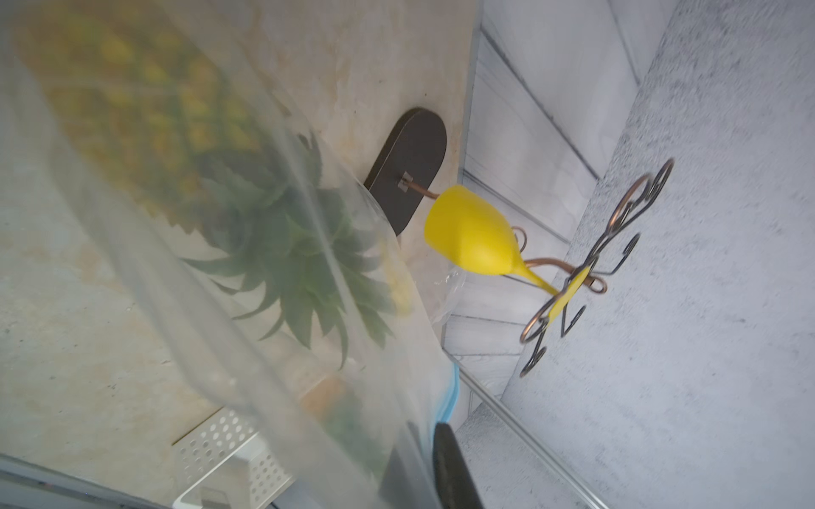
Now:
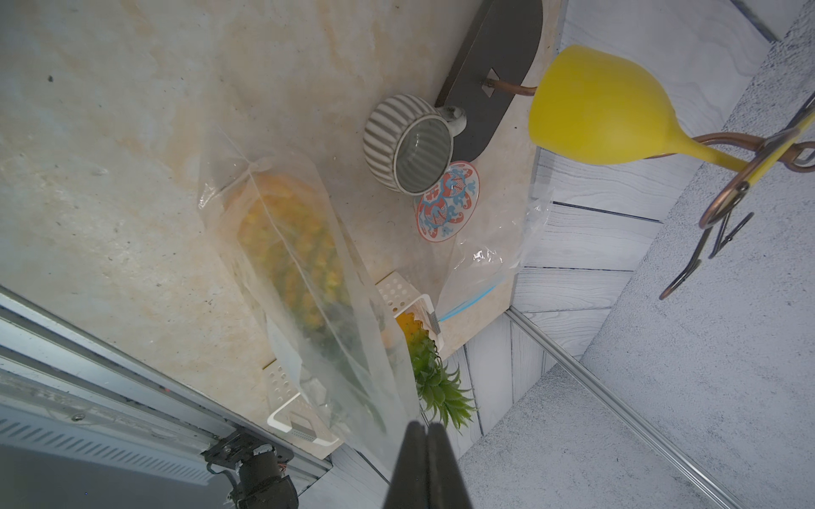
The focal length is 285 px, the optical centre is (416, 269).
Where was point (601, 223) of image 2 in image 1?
[506, 285]
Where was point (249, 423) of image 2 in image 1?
[149, 504]
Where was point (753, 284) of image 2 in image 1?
[610, 342]
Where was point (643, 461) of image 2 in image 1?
[551, 491]
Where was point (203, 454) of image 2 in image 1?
out of view
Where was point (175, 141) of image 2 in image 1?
[89, 245]
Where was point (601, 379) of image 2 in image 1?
[517, 416]
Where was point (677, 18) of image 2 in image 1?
[539, 151]
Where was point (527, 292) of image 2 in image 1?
[455, 337]
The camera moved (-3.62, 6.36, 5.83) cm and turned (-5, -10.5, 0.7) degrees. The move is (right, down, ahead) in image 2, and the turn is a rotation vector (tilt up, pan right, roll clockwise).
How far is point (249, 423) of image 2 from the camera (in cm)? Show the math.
In image 1: (149, 504)
Lens distortion: small, but non-square pixels can throw off triangulation
Depth ≈ 50.6 cm
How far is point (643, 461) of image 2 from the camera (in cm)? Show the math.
In image 1: (551, 491)
Lens distortion: small, but non-square pixels can throw off triangulation
Depth ≈ 71.2 cm
